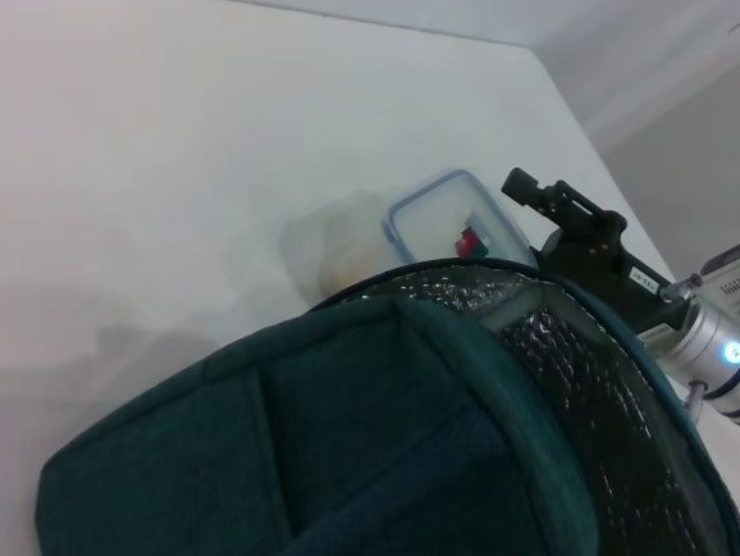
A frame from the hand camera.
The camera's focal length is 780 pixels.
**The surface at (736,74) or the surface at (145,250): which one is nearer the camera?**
the surface at (145,250)

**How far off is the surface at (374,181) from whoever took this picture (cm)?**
approx. 53.4 cm

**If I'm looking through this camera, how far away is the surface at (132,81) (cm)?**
approx. 41.7 cm

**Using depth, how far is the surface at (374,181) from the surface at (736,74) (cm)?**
approx. 112.4 cm

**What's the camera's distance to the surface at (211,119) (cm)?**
approx. 44.8 cm

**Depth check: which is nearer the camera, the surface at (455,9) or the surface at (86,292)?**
the surface at (86,292)

